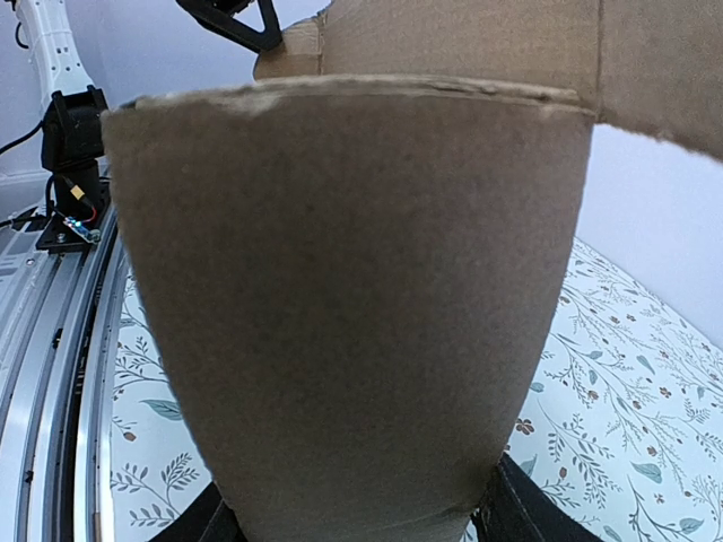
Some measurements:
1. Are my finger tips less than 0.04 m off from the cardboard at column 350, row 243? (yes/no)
No.
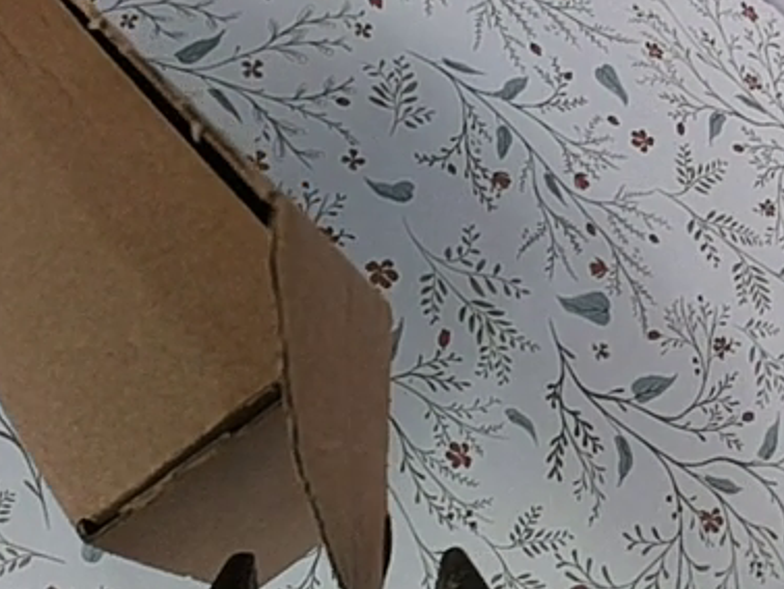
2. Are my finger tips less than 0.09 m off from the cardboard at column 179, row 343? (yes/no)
Yes.
